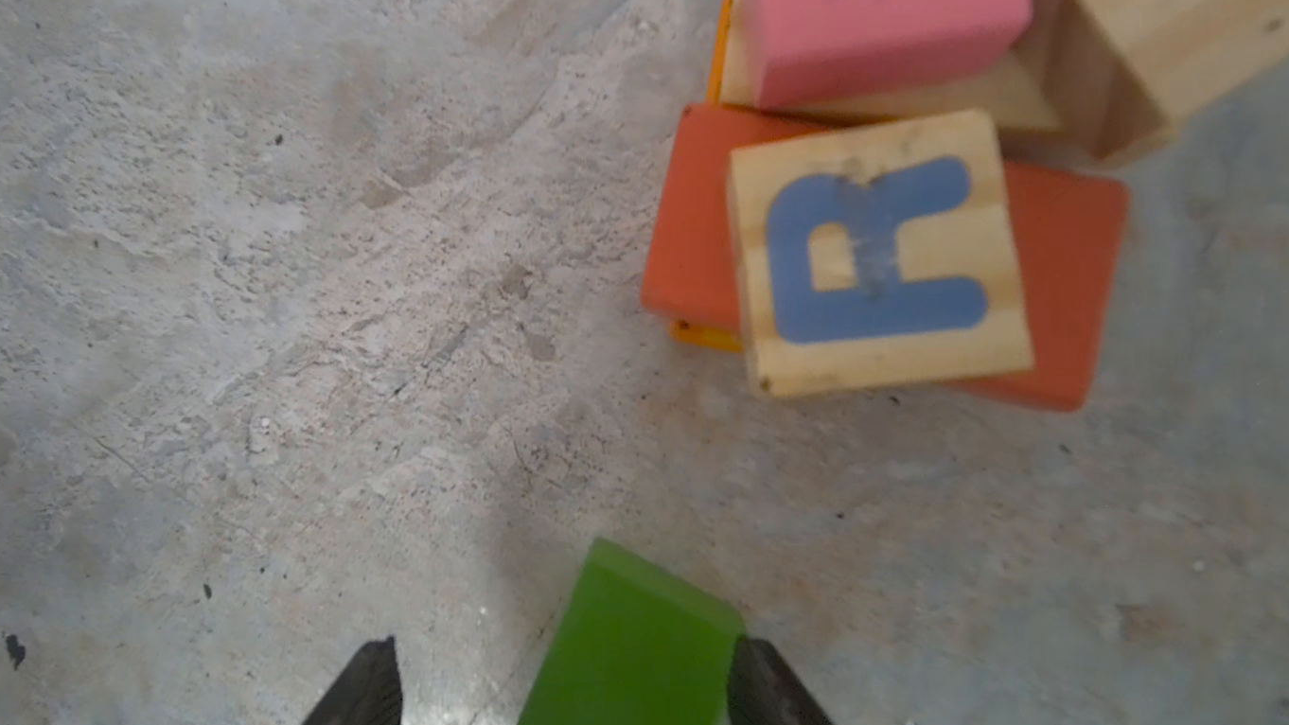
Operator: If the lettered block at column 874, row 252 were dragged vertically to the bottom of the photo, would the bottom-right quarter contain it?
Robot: yes
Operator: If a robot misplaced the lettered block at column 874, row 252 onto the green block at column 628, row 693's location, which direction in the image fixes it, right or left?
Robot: right
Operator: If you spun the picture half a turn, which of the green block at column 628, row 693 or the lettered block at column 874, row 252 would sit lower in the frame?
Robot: the lettered block
